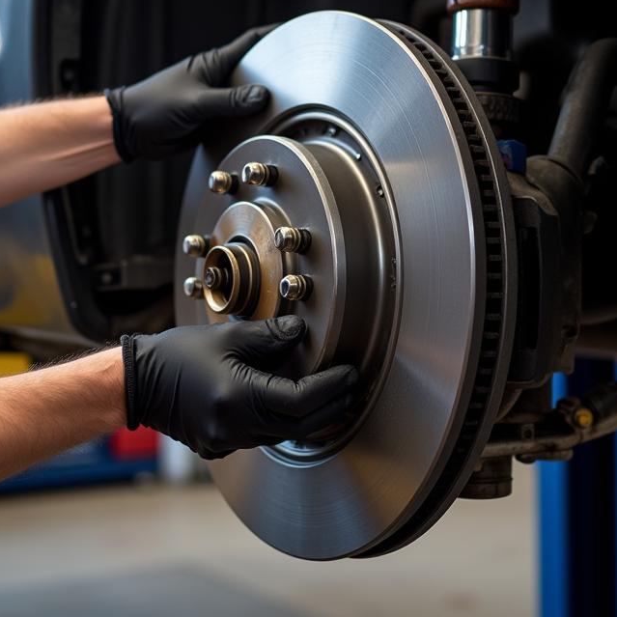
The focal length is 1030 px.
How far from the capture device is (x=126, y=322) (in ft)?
3.48

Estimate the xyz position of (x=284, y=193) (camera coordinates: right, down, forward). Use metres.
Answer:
(-0.02, -0.08, 0.74)

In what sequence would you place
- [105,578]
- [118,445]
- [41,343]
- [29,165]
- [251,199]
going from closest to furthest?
[251,199], [29,165], [41,343], [105,578], [118,445]

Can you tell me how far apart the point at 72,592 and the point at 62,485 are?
1.27 metres

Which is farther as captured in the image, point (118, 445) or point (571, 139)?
point (118, 445)

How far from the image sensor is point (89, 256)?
1.02 meters

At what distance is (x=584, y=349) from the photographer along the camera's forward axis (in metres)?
1.13

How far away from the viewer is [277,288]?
0.73 meters

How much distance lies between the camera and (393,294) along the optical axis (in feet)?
2.28

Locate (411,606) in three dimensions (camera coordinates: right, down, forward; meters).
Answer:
(0.26, 0.75, 2.63)

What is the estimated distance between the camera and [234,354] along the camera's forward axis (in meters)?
0.72

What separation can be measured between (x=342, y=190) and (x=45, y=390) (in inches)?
9.9

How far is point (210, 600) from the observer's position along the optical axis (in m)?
2.69

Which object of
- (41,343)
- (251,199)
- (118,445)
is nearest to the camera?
(251,199)

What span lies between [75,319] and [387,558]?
2.30 meters

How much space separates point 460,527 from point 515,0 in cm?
287

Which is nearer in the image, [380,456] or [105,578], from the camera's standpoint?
[380,456]

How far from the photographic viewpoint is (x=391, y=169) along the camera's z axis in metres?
0.69

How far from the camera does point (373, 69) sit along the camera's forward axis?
70 cm

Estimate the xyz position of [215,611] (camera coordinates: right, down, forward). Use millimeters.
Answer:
(-231, 757, 2606)

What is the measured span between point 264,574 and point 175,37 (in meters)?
2.15

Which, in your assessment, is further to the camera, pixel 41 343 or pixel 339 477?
pixel 41 343

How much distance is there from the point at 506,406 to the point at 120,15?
578 millimetres
